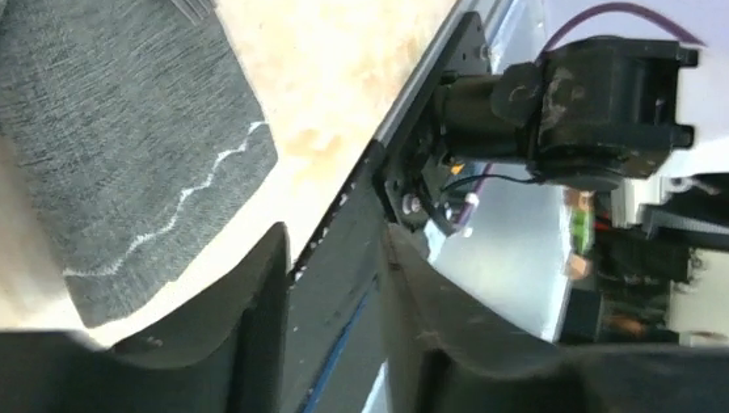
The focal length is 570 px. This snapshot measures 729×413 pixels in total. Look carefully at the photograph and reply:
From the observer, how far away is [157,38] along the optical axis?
180 mm

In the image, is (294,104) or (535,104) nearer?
(294,104)

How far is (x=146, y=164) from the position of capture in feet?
0.559

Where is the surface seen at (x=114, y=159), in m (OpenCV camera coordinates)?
(-0.071, -0.013, 0.157)

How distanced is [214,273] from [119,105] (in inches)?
3.92

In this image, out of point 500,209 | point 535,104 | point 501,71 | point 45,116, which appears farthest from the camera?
point 500,209

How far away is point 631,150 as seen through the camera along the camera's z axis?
1.037ft

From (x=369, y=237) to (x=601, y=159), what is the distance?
14.2 cm

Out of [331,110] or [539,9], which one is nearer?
[331,110]

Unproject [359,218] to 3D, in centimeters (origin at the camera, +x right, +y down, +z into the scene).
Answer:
(-0.3, 0.7, 33.7)

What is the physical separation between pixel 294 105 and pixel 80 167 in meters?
0.138

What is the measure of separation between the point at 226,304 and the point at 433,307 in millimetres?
33

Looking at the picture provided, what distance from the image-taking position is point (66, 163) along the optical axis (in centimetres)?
14.6

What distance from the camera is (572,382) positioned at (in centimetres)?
3.7

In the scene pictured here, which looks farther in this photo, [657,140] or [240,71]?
[657,140]

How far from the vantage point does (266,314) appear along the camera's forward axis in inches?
3.64

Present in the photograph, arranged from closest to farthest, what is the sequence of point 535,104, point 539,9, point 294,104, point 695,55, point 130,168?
point 130,168 → point 294,104 → point 695,55 → point 535,104 → point 539,9

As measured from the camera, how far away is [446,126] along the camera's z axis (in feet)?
1.275

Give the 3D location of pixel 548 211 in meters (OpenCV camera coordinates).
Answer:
(0.236, 0.006, 0.744)

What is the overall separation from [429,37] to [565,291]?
60.1 cm

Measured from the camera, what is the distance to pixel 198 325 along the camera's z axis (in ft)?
0.268

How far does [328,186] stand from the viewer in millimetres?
309

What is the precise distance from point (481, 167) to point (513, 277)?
19.1 cm
